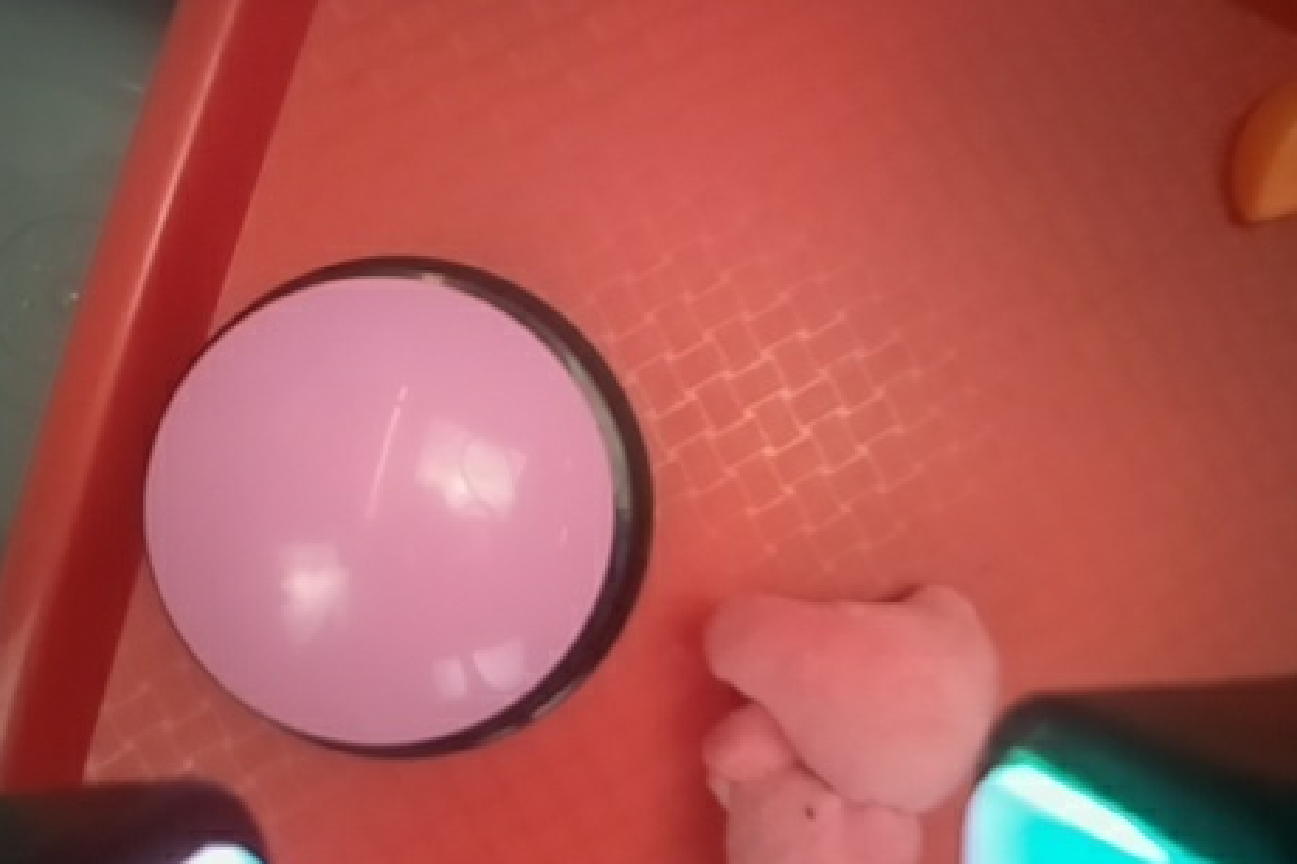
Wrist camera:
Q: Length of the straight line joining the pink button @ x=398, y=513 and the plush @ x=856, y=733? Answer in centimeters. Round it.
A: 8 centimeters.
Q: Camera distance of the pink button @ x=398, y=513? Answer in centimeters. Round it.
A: 14 centimeters.
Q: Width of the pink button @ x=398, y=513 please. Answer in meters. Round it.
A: 0.08 meters.
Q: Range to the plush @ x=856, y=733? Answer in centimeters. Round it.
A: 15 centimeters.
